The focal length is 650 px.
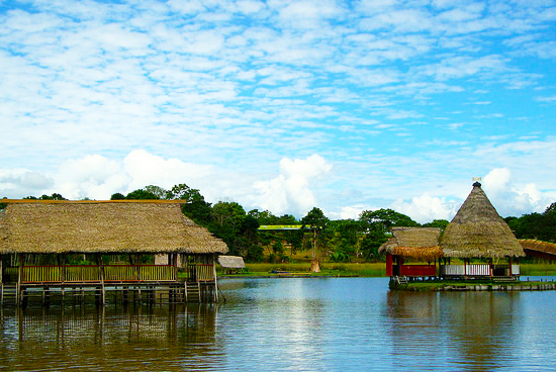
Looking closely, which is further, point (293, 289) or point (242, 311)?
point (293, 289)

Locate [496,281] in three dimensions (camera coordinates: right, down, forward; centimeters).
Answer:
(1428, 623, 4223)

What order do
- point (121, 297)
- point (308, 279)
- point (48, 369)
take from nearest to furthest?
point (48, 369) < point (121, 297) < point (308, 279)

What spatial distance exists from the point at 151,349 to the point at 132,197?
62294mm

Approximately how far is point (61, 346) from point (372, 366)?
29.8 feet

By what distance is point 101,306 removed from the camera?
32512 millimetres

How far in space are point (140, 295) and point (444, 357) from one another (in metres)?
19.3

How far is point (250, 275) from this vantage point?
2776 inches

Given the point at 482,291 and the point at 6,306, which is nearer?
the point at 6,306

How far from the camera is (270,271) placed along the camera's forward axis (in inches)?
2929

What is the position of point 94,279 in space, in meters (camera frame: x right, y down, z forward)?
(-8.96, 4.57, 31.46)

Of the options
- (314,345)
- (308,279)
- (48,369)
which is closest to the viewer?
(48,369)

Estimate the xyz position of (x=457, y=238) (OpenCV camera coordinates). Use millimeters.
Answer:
(11869, 3447, 42793)

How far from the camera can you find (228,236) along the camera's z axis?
250ft

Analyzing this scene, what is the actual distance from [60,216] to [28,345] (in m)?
14.4

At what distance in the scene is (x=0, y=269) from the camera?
3105 cm

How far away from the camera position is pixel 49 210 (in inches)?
1295

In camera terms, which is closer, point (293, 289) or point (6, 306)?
point (6, 306)

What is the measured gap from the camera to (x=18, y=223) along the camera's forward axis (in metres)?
31.5

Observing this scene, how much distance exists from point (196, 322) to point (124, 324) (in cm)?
267

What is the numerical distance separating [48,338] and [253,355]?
742 cm

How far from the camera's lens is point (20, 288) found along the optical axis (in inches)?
1222

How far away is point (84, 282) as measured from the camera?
3118 centimetres
